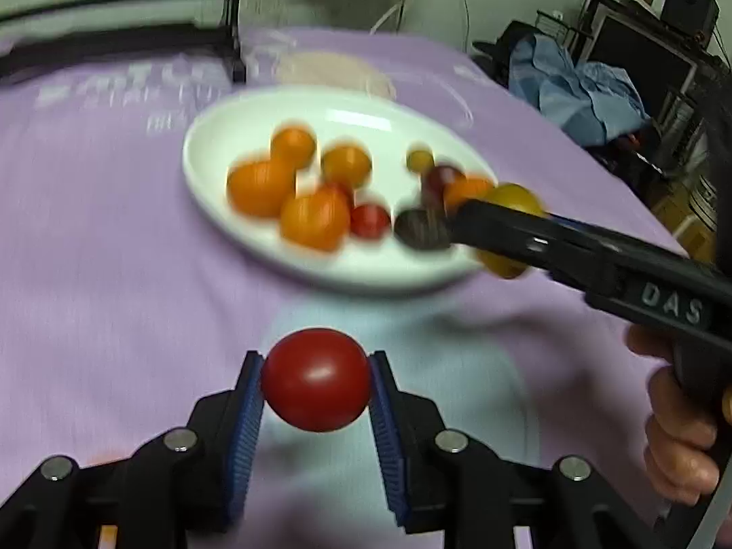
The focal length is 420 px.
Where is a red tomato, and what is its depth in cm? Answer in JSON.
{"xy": [315, 374], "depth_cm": 10.4}
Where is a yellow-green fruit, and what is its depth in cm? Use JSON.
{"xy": [511, 196], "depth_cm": 14.9}
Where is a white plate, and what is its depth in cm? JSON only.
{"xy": [236, 129], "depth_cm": 34.4}
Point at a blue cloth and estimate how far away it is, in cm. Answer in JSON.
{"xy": [594, 101], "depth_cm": 92.9}
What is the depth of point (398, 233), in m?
0.278
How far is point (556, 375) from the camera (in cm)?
22.9
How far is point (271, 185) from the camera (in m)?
0.258
